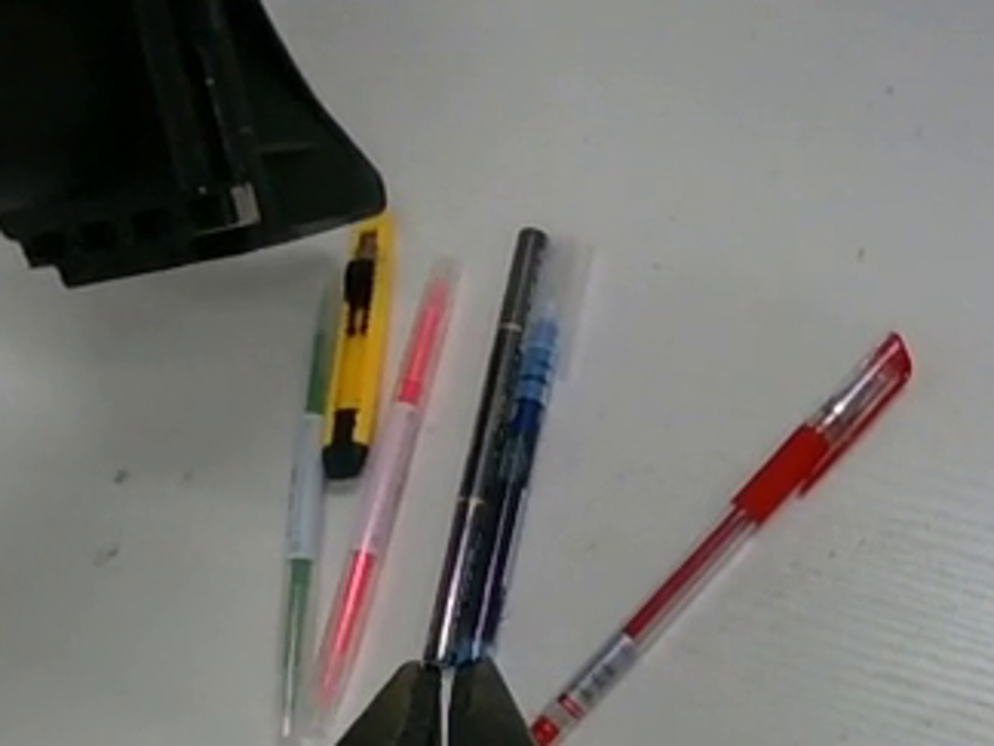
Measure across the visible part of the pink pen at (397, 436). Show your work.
Real span ≈ 15.4 cm
Edge pixels: (317, 729), (446, 261)
Span in the image = √((446 - 317)² + (729 - 261)²) = 485 px
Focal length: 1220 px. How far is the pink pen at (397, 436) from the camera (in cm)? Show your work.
Depth = focal length · real span / span in the image = 1220 · 15.4 / 485 = 38.7 cm
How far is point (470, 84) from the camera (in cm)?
41.8
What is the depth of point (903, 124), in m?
0.36
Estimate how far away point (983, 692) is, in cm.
29.5
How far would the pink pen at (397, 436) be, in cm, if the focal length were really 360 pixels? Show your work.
Depth = focal length · real span / span in the image = 360 · 15.4 / 485 = 11.4 cm
